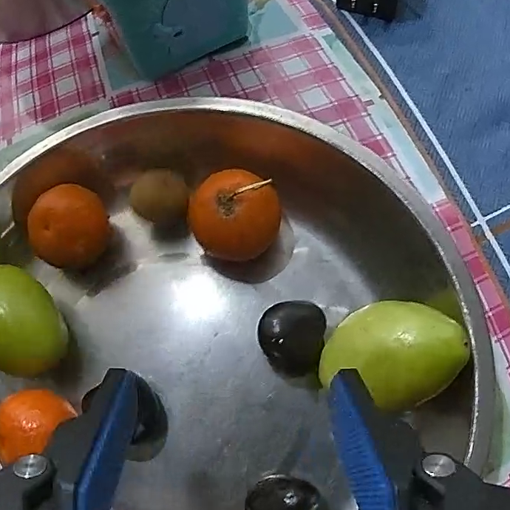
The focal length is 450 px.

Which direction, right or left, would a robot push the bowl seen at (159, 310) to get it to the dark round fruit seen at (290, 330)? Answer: Right
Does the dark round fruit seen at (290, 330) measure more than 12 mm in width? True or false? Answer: True
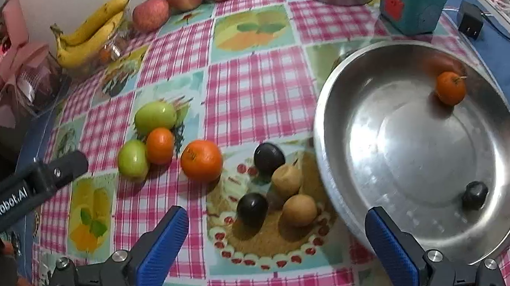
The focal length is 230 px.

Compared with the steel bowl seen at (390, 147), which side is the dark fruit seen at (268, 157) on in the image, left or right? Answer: Left
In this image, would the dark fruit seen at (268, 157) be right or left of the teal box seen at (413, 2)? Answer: Left
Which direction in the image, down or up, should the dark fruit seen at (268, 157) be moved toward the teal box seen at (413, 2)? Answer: Up
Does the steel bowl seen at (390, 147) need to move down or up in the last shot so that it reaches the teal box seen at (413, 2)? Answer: Up
